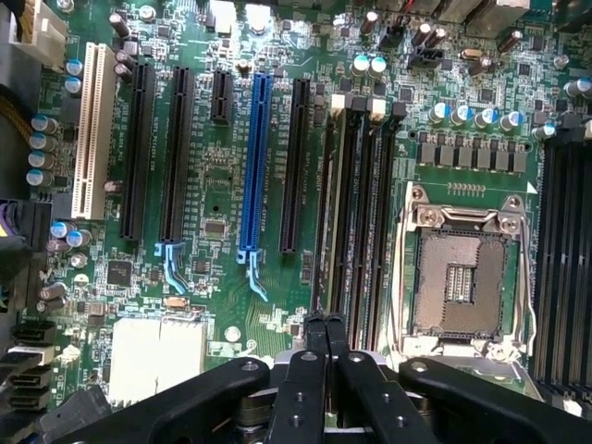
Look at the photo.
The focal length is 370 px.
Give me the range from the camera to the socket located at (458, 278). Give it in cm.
About 20.0 centimeters.
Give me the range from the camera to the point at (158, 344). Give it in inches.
That's 7.3 inches.
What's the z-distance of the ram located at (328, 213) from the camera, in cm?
The depth is 19.6 centimeters.
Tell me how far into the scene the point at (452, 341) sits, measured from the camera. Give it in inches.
7.8 inches from the camera.
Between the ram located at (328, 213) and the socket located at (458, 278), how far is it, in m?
I get 0.081 meters.
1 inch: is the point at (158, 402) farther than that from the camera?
yes
